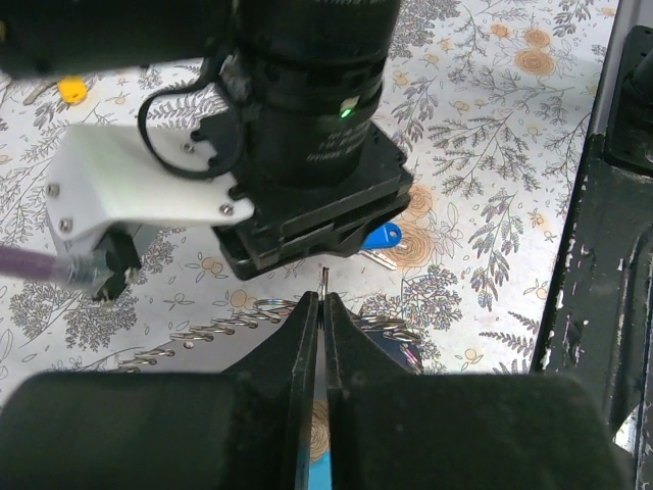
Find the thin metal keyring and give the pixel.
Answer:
[323,279]

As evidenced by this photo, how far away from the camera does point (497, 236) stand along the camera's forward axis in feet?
0.99

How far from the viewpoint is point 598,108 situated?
1.208 ft

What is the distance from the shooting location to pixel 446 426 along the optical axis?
3.2 centimetres

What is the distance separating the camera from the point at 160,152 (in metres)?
0.16

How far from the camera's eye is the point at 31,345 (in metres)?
0.26

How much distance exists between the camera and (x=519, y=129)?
1.163 feet

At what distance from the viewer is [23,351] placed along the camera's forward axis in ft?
0.84

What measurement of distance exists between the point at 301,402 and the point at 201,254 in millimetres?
246

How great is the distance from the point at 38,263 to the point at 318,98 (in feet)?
0.37

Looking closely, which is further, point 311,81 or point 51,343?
point 51,343

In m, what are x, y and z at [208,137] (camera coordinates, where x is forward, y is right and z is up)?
(0.175, -0.053, 0.050)

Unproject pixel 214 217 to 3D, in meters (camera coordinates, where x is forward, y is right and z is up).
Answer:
(0.154, -0.044, 0.013)

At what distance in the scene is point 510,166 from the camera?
33.4 centimetres

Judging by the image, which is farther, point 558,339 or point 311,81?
point 558,339

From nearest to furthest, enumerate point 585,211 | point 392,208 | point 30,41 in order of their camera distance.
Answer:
point 30,41
point 392,208
point 585,211

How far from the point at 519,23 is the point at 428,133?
0.20 m

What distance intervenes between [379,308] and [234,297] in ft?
0.33
